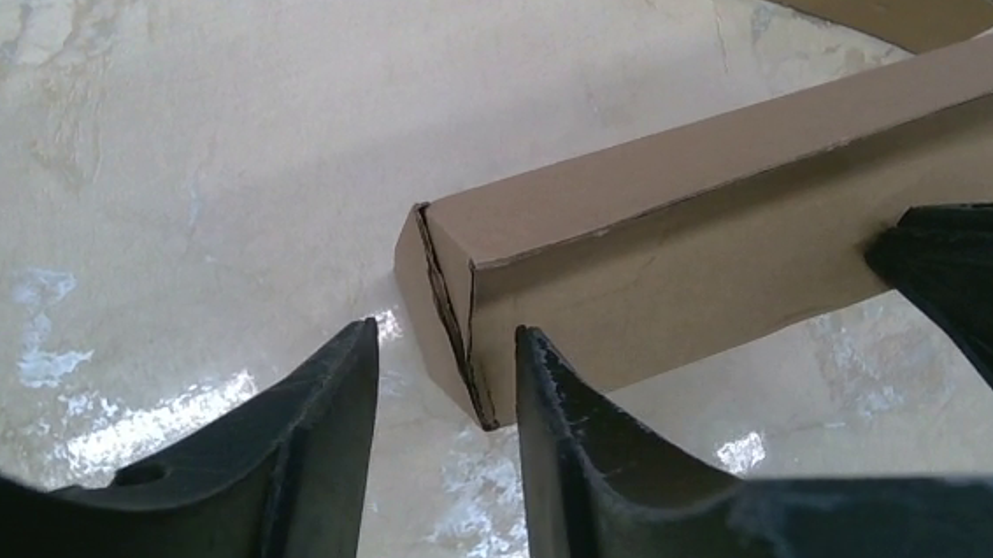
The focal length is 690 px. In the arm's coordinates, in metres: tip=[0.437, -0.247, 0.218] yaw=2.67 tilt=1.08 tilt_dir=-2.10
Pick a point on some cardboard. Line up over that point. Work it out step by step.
Cardboard: at (672, 246)
Going straight down, the gripper lands at: (440, 343)
Offset right in the image ≈ 0.063 m
Offset up in the image ≈ 0.026 m
Image right, in the arm's axes = (cos(yaw), sin(yaw)) = (cos(2.67), sin(2.67)) = (-0.891, 0.454)
Image up, in the arm's axes = (-sin(yaw), cos(yaw)) = (-0.454, -0.891)
Move = offset right × image right + offset up × image up = 0.063 × (-0.891, 0.454) + 0.026 × (-0.454, -0.891) = (-0.068, 0.005) m
Target = tip + move = (0.437, -0.247) + (-0.068, 0.005) = (0.369, -0.242) m
Length of the move = √((-0.068)² + 0.005²) = 0.068 m
Lined up already (within 0.02 m)? 0.068 ≥ 0.02, so no
